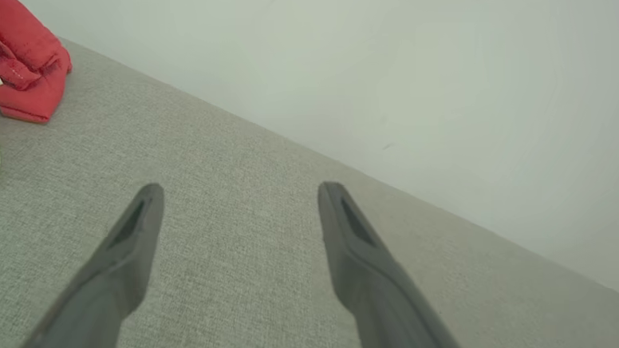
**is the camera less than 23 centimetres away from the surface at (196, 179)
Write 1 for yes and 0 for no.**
0

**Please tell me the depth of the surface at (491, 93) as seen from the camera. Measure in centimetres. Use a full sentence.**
The surface at (491, 93) sits 65.5 centimetres from the camera.

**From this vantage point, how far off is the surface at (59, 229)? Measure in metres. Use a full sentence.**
Along the camera's viewing axis, the surface at (59, 229) is 0.202 metres out.

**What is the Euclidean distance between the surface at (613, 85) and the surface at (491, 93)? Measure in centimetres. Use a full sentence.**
The surface at (613, 85) and the surface at (491, 93) sit about 18.2 centimetres from each other.

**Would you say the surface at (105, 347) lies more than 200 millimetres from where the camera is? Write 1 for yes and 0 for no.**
0

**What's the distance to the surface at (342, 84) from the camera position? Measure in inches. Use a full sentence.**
The estimated depth of the surface at (342, 84) from the camera is 24.7 inches.

